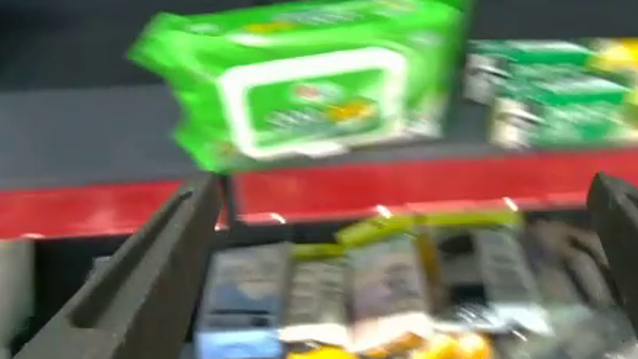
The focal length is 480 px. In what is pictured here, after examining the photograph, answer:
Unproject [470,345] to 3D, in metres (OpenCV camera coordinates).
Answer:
(0.211, 0.231, 0.642)

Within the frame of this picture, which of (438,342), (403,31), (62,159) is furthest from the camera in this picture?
(438,342)

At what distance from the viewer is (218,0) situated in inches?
23.53

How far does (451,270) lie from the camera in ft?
2.295

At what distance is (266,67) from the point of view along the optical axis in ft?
1.063

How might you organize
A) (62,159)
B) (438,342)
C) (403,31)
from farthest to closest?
(438,342) → (62,159) → (403,31)

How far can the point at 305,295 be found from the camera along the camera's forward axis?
0.751 metres

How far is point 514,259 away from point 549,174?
360 millimetres

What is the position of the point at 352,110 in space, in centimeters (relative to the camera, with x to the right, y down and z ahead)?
(2.5, -5.0, 35.5)

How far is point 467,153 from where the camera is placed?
1.239 feet

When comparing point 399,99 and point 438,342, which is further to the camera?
point 438,342

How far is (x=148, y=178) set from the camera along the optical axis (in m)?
0.395

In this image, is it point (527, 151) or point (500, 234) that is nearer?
point (527, 151)

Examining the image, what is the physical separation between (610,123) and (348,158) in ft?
0.680

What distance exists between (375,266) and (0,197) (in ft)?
1.654

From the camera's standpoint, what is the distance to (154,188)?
0.393 m

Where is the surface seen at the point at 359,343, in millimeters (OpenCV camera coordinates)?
(60, 240, 689)

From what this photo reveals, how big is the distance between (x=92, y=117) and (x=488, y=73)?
0.357 metres

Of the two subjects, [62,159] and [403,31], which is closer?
[403,31]

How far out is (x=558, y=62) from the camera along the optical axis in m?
0.392

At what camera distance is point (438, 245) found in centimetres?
74.0

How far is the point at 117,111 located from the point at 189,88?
167mm

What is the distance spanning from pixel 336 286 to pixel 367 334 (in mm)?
99
